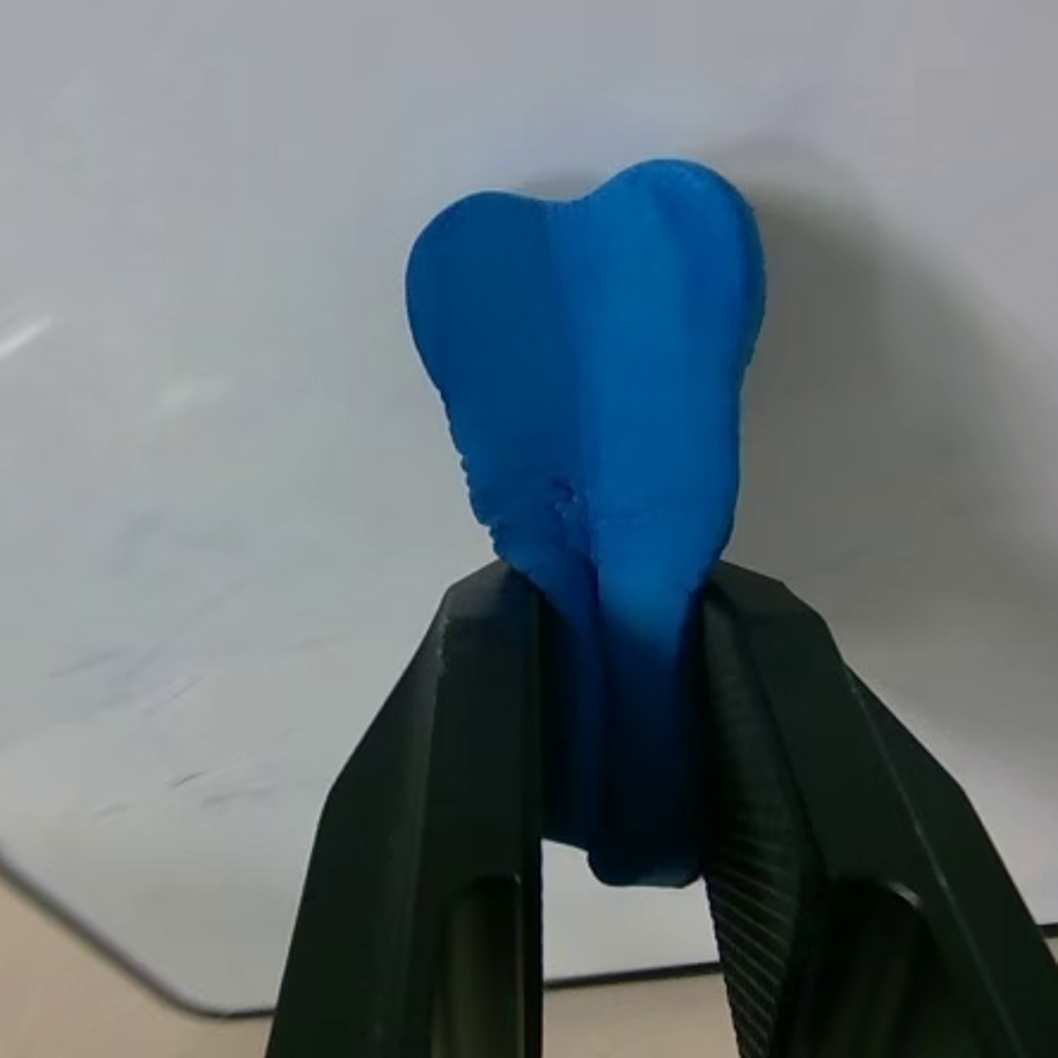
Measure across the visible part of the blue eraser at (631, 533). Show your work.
Physical size ≈ 6.1 cm
Edge pixels: (570, 201), (695, 876)
Size in the image = √((695 - 570)² + (876 - 201)²) = 686 px
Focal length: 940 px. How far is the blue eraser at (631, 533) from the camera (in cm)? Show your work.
Distance = focal length × physical size / size in the image = 940 × 6.1 / 686 = 8.4 cm
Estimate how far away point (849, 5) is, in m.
0.081
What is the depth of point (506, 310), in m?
0.088
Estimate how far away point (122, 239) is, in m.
0.102
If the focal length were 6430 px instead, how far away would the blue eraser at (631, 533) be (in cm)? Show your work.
Distance = focal length × physical size / size in the image = 6430 × 6.1 / 686 = 57.2 cm
